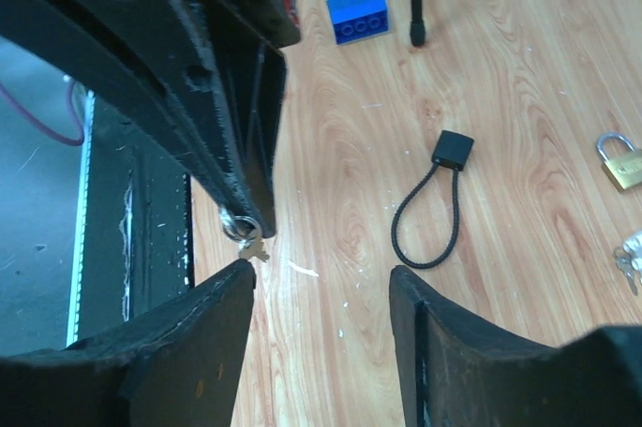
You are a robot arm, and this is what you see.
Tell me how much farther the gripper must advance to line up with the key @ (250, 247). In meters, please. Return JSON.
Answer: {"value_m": 0.013}
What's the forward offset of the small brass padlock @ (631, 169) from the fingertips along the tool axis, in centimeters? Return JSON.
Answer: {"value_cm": 19.2}
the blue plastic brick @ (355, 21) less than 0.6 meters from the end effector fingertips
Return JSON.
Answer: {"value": true}
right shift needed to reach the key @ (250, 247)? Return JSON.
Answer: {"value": false}
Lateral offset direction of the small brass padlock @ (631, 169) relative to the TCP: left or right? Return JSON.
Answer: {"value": "right"}
